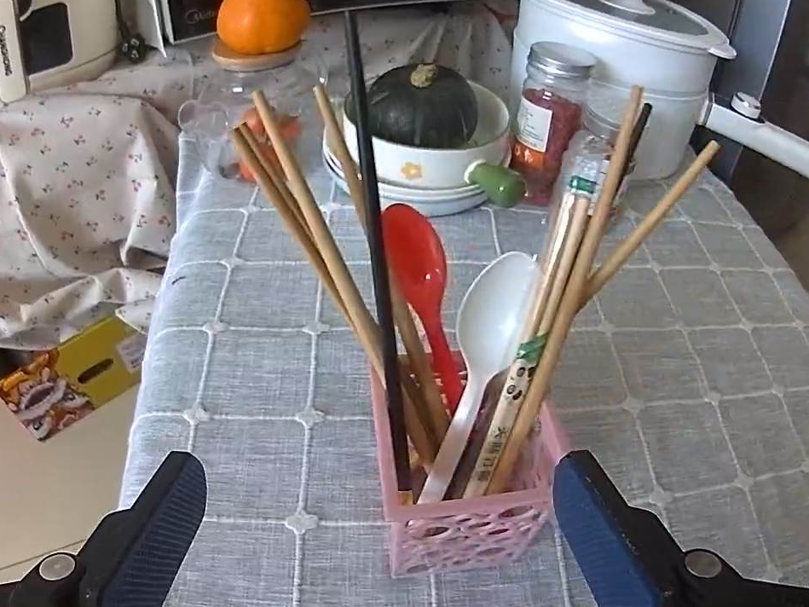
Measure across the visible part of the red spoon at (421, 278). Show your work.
True size: about 9.2 cm
Endpoints: (404, 204), (451, 409)
Size in the image = sqrt((451 - 404)^2 + (409 - 204)^2) = 210 px
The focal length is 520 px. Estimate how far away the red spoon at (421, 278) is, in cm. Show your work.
Depth = focal length * true size / size in the image = 520 * 9.2 / 210 = 22.8 cm
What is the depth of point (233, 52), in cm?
41.0
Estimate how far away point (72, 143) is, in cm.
46.8
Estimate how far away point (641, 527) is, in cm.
8.0
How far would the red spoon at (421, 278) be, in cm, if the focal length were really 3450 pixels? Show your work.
Depth = focal length * true size / size in the image = 3450 * 9.2 / 210 = 151.1 cm
